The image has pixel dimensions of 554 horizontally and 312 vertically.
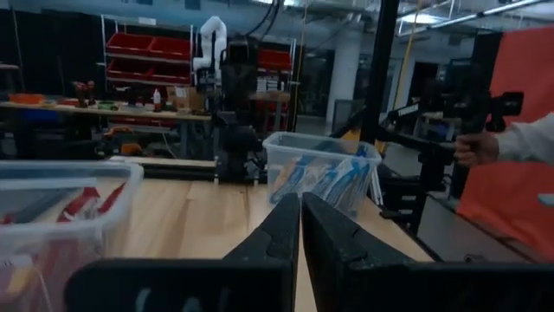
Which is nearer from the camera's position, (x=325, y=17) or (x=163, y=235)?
(x=163, y=235)

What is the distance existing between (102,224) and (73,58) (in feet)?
14.48

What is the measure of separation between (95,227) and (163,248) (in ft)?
0.77

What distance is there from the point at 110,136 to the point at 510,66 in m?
3.40

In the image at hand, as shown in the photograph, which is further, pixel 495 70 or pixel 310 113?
pixel 310 113

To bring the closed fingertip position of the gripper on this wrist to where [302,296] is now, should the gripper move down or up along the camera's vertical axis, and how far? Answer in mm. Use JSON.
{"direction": "down", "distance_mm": 173}

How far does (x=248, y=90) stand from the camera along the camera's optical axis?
58.9 cm

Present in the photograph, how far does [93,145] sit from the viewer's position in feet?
7.33

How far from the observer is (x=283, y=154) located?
0.62 metres

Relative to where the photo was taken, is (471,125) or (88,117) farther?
(88,117)

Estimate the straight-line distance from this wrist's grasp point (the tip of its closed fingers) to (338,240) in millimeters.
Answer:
42

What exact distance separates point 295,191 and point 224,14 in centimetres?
461.6

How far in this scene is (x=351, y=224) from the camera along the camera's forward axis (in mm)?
78

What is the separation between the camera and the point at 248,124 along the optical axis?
74.6 centimetres

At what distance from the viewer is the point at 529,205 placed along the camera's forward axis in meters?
2.43

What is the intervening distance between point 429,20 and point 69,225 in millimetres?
5845

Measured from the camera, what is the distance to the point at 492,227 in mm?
2678

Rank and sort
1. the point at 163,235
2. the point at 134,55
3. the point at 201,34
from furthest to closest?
the point at 134,55 > the point at 201,34 > the point at 163,235

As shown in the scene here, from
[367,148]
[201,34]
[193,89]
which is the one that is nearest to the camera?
[367,148]

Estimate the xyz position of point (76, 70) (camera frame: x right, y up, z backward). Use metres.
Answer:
(-2.642, 1.148, -3.621)

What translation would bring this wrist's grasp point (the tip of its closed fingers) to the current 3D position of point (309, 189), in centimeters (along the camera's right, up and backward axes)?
(6.1, -5.2, -54.3)

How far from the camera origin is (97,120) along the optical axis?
9.050 ft

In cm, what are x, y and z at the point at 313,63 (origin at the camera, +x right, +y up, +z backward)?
(62.0, 168.7, -497.9)

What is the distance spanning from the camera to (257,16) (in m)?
4.61

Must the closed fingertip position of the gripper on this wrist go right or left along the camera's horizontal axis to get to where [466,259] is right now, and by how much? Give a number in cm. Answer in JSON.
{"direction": "right", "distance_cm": 28.2}

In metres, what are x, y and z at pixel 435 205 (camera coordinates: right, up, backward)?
(1.736, -0.521, -3.081)

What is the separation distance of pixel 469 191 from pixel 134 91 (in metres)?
3.73
